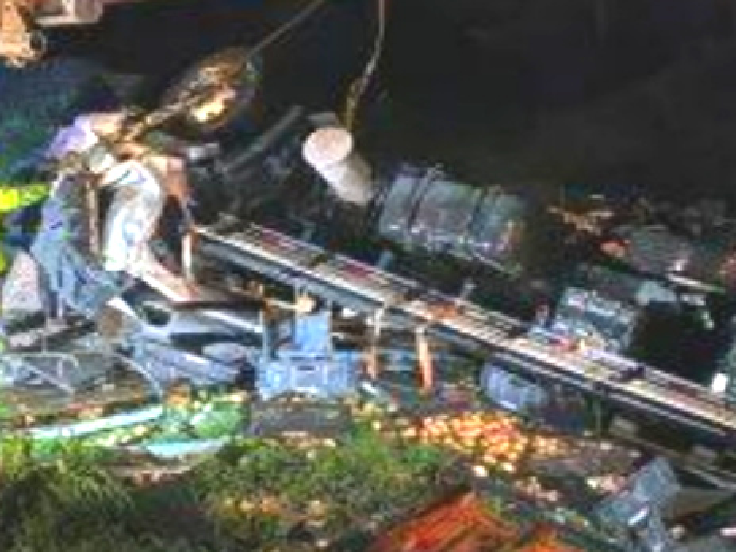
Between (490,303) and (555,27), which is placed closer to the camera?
(490,303)

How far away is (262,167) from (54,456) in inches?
120

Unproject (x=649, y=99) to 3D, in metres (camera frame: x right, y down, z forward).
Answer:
(2.82, -1.78, 16.79)

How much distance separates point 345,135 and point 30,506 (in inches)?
149

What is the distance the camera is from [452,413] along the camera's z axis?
9356mm

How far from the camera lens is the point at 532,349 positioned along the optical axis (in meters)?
9.37

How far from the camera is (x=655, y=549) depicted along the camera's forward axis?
297 inches

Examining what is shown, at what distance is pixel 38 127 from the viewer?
15.4m

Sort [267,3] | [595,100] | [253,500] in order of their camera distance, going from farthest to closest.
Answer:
[267,3]
[595,100]
[253,500]

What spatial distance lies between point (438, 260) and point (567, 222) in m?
0.81

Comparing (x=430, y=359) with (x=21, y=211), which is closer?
(x=430, y=359)

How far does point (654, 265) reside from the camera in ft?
30.8

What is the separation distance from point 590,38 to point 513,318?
32.5 ft

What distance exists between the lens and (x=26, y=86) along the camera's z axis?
16.4 meters

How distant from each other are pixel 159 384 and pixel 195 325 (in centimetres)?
55

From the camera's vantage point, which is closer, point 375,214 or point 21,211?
point 375,214

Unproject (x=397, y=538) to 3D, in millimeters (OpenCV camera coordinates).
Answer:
(130, 1181, 7426)

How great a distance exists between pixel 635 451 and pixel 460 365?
4.38 feet

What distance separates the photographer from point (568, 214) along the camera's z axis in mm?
10141

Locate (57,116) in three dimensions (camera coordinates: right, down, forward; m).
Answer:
(-2.92, -1.50, 15.35)

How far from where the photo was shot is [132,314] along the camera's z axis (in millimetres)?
10161

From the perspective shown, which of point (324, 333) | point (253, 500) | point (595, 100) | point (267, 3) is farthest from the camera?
point (267, 3)

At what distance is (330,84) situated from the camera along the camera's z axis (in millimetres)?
18460
